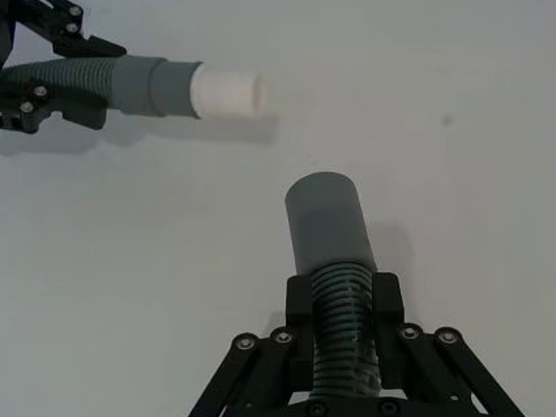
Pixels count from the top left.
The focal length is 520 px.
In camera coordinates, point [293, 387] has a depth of 6 inches.
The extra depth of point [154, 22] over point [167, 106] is 4 inches.
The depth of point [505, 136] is 9 inches.
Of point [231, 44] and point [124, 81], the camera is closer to point [124, 81].
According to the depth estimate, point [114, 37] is 12 inches from the camera.
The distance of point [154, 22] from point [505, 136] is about 8 inches.
